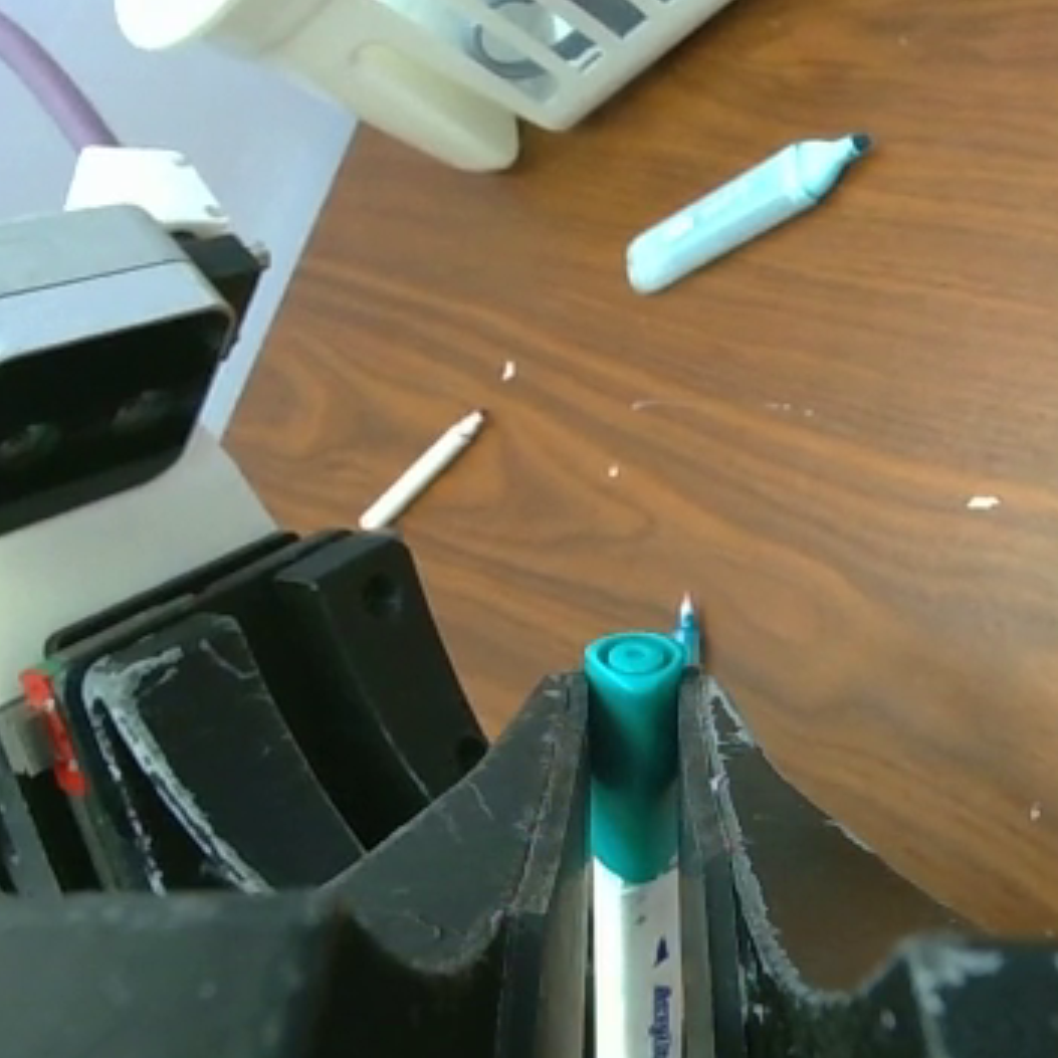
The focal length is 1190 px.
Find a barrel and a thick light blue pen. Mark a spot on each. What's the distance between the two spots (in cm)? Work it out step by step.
Barrel: pixel (652, 996), depth: about 16.5 cm
Thick light blue pen: pixel (743, 218), depth: about 41.6 cm
Difference across the image: about 18.4 cm
Depth difference = 41.6 - 16.5 = 25.1 cm
Straight-line distance = sqrt(difference across the image^2 + depth difference^2) = sqrt(18.4^2 + 25.1^2) = 31.1 cm
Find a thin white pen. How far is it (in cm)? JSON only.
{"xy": [420, 468], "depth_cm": 51.1}
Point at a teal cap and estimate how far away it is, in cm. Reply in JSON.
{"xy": [628, 724], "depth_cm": 13.9}
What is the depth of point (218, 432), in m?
0.665
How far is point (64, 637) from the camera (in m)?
0.175
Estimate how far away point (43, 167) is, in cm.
59.0
